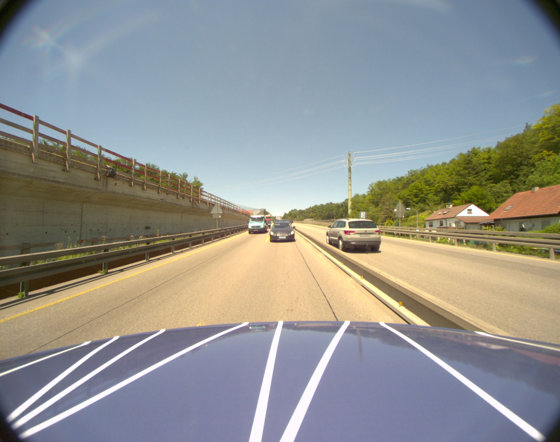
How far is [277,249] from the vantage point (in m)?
11.6

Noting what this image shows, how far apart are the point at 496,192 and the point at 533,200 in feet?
91.5

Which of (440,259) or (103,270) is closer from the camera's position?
(103,270)

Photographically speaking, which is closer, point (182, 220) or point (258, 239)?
point (258, 239)

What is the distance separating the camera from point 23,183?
696 centimetres

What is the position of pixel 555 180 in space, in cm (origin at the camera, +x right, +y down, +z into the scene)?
(4492, -703, 3217)

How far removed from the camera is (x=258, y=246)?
42.5ft

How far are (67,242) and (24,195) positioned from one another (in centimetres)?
273

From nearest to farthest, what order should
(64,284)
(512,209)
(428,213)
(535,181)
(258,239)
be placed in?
(64,284)
(258,239)
(512,209)
(535,181)
(428,213)

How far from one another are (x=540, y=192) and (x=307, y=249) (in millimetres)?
40485

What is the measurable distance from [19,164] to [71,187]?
1784 millimetres

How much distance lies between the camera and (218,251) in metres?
11.4

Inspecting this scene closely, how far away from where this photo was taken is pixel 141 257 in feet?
25.1

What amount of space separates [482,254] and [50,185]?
60.0 feet

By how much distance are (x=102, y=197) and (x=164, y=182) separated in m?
5.17

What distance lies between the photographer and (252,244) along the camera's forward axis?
14111mm

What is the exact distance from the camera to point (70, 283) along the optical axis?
20.1 feet

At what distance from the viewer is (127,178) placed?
11.5 metres

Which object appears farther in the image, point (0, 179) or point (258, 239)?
point (258, 239)

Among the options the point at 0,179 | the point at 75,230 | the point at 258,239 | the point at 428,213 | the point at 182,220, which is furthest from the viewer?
the point at 428,213

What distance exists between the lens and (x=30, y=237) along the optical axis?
7953 mm

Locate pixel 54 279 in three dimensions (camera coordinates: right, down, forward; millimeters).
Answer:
(-5452, 1361, 4729)

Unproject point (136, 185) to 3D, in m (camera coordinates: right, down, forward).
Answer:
(-9.07, -2.34, 12.29)
